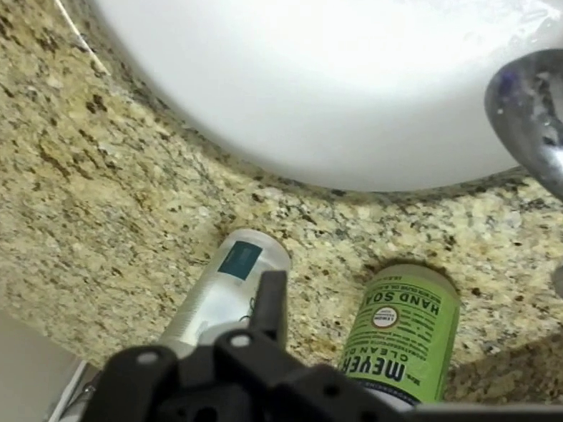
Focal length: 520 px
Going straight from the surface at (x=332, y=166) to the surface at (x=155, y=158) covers 13.7 cm.
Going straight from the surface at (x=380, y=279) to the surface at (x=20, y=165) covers 33.3 cm.
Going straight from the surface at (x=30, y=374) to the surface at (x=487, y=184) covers 127.9 cm.
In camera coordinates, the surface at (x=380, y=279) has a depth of 36.5 cm.
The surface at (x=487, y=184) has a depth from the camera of 30.4 cm.
